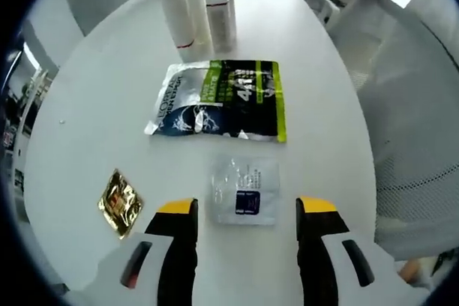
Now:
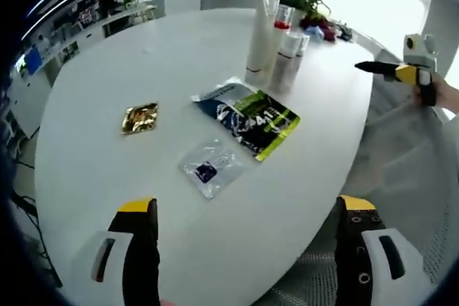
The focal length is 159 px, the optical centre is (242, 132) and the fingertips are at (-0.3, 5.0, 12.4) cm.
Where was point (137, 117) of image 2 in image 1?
[115, 206]
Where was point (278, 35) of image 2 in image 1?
out of view
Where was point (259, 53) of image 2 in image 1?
[184, 21]
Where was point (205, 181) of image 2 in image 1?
[256, 212]
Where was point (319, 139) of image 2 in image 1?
[308, 72]
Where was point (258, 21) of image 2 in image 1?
out of view
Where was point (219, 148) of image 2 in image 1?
[234, 164]
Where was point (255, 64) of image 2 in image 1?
[186, 36]
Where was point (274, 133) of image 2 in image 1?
[270, 98]
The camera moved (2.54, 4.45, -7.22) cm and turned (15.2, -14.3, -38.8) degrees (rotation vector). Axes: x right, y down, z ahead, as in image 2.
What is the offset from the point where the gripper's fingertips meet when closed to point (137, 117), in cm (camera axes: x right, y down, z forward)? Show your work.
In image 1: (115, 206)
Lens distortion: too large to triangulate
Estimated depth ≈ 22.4 cm
Right of the camera ≈ -17.7 cm
Down from the camera ≈ -2.5 cm
From the fingertips = (right, down, depth) - fingertips = (-17.7, -2.5, 22.4) - (-0.3, 5.0, 12.4) = (-17.4, -7.5, 10.0) cm
Would closing now pinch that exact spot? no
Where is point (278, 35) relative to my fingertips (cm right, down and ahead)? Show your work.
In image 1: out of view, so can't triangulate
Estimated depth ≈ 24.8 cm
Right of the camera ≈ 6.7 cm
Down from the camera ≈ -17.8 cm
From the fingertips = (right, down, depth) - fingertips = (6.7, -17.8, 24.8) - (-0.3, 5.0, 12.4) = (7.0, -22.8, 12.4) cm
Would closing now pinch that exact spot? no
